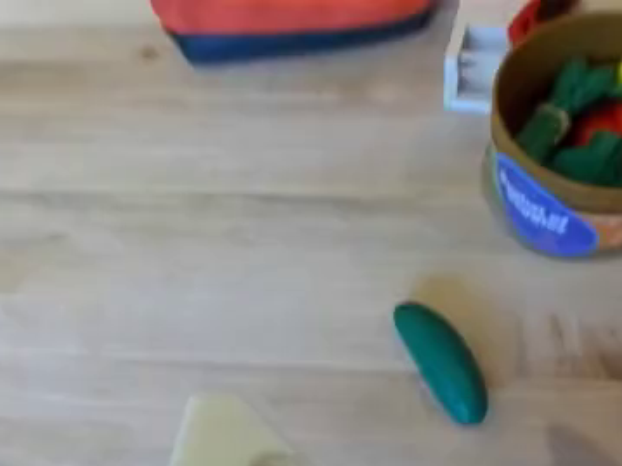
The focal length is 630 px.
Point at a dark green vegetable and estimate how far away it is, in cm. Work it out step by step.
Position in the image: (439, 361)
Opposite edges: (409, 300), (480, 419)
Apparent span = √((480 − 409)² + (419 − 300)²) = 139 px
Physical span ≈ 8.9 cm
Distance = focal length × physical span / apparent span = 630 × 8.9 / 139 = 40.3 cm
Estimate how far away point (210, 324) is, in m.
0.442
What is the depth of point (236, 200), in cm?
48.4
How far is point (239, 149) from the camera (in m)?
0.504
